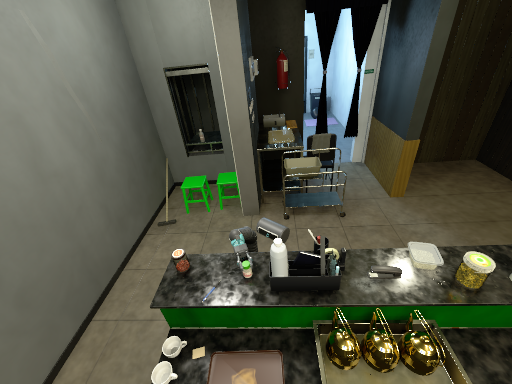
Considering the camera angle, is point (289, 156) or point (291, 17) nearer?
point (291, 17)

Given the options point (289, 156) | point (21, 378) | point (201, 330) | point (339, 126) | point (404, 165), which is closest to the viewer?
point (201, 330)

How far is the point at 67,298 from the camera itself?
206.7 cm

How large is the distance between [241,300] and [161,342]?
147.4 centimetres

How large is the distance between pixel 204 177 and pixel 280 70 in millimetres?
1976

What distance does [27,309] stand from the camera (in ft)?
5.708

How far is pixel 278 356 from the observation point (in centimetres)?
109.8

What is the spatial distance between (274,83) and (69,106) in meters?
2.769

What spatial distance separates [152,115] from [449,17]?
381.2 cm

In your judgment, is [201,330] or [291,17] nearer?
[201,330]

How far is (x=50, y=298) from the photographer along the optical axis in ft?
6.286

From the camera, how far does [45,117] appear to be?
1956 mm

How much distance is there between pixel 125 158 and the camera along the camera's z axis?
2968 millimetres

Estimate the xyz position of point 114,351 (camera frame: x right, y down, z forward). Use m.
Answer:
(-1.224, 1.379, 2.038)

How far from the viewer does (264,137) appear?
11.515 ft

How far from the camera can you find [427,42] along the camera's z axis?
2486mm

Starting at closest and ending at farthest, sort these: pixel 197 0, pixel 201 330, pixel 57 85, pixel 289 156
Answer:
pixel 201 330 → pixel 57 85 → pixel 197 0 → pixel 289 156

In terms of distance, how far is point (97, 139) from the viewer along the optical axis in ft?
8.257

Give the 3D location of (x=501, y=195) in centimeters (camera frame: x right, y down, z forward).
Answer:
(341.2, 4.9, 327.5)

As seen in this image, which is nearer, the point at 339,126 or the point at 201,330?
the point at 201,330

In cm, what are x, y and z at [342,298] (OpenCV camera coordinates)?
(38.8, 47.8, 105.7)

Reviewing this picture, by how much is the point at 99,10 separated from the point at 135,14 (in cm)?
46.0

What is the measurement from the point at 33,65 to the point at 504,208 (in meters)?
5.276
